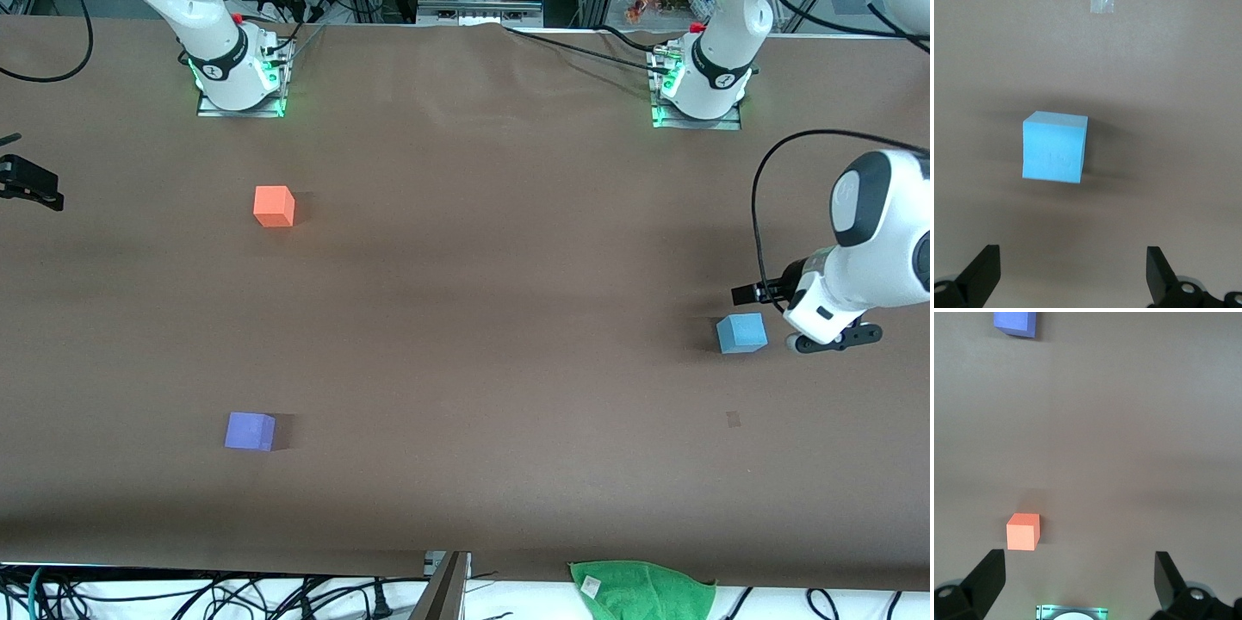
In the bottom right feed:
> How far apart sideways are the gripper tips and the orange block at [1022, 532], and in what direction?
left by 15.2 cm
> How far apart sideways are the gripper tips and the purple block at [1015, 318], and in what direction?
left by 13.4 cm
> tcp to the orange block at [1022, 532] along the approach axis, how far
38.4 cm
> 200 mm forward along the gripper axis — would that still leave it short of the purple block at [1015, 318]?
yes
